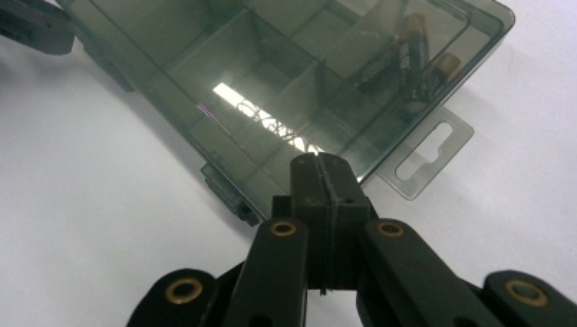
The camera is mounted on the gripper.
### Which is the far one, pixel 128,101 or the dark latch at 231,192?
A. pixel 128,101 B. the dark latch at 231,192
A. pixel 128,101

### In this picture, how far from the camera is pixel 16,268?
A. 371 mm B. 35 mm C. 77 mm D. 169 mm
D. 169 mm

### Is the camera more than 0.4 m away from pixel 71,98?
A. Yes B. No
B. No

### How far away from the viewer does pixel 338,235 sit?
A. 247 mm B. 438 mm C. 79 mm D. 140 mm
C. 79 mm

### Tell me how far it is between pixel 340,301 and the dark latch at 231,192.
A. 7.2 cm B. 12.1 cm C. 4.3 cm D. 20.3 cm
A. 7.2 cm

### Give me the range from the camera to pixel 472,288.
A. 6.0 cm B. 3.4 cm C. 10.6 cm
A. 6.0 cm

